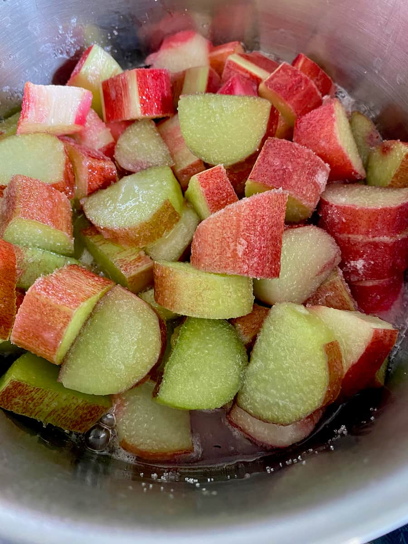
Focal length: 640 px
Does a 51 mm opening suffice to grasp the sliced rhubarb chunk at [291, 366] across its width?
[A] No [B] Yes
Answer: [B] Yes
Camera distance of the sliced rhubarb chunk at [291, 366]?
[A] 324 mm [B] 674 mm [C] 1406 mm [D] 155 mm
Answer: [D] 155 mm
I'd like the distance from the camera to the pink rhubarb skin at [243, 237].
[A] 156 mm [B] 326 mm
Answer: [A] 156 mm
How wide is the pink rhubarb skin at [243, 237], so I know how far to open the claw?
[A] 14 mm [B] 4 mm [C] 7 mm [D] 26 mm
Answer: [D] 26 mm
